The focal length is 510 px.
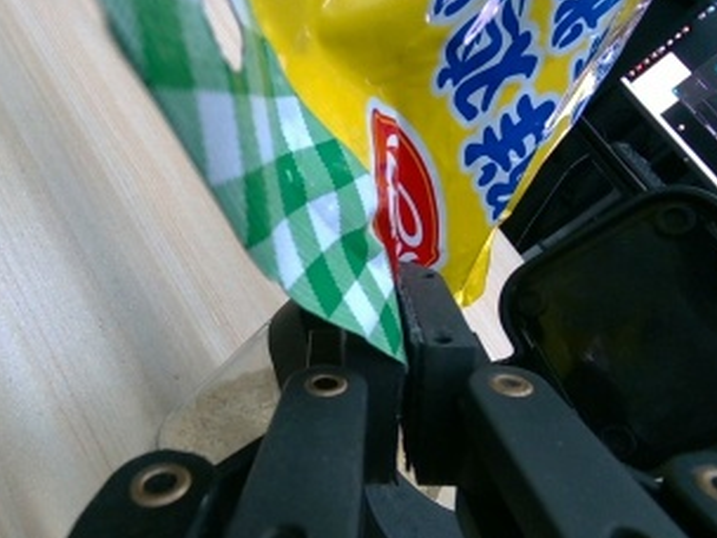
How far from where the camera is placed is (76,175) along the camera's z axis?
207 millimetres

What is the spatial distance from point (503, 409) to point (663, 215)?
0.125 meters

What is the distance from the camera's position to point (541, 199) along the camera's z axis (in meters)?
1.915

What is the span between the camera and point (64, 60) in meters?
0.245

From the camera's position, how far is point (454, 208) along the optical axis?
141 millimetres

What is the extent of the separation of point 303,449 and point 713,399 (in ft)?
0.443

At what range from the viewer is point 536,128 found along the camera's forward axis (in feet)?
0.456

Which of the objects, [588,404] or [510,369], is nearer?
[510,369]

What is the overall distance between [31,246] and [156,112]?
4.91 inches

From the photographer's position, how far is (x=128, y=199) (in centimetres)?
21.9

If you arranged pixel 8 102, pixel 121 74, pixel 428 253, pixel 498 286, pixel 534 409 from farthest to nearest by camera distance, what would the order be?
pixel 498 286 > pixel 121 74 > pixel 8 102 > pixel 428 253 > pixel 534 409

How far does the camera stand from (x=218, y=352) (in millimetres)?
204

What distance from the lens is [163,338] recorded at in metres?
0.190

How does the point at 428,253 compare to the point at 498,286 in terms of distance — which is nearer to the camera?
the point at 428,253

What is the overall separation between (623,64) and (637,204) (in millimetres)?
1702

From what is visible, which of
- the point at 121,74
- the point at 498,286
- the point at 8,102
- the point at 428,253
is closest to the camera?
the point at 428,253

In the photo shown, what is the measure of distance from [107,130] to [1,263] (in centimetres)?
9.6

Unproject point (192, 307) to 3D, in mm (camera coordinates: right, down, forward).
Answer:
(-68, 16, 208)

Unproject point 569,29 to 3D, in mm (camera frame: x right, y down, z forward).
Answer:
(53, -60, 131)

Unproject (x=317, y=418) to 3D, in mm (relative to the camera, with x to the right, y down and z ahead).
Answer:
(-5, 19, 64)

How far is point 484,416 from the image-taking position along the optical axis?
6.6 centimetres

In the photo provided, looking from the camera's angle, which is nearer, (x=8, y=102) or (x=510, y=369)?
(x=510, y=369)

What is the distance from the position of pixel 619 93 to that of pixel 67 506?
182.5cm
